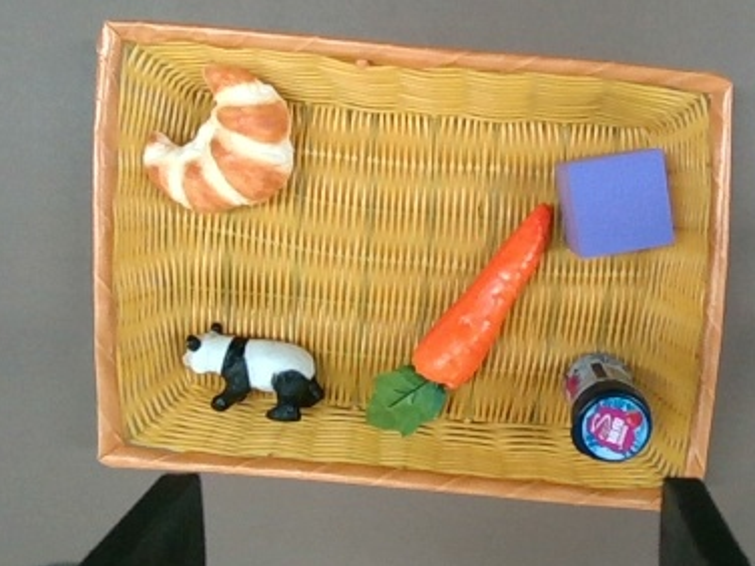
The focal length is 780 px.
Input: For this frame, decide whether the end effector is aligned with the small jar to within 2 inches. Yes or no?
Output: No.
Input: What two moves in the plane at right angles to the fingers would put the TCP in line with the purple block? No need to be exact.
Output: Right: 4 inches, up: 2 inches.
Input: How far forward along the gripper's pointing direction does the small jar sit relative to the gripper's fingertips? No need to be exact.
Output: 12 inches.
